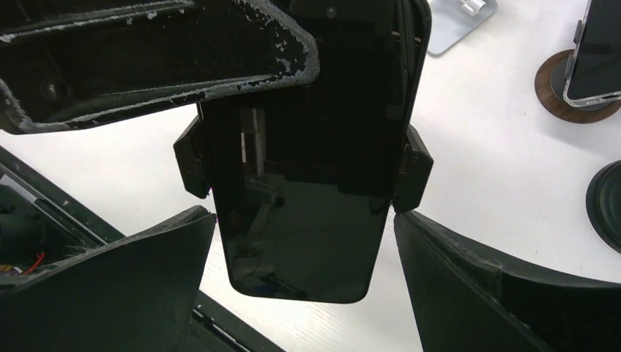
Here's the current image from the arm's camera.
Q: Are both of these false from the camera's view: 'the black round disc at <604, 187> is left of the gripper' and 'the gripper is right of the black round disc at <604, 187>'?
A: yes
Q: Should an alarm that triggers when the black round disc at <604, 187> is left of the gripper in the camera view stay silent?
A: yes
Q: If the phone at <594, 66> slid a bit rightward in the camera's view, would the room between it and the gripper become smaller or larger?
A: larger
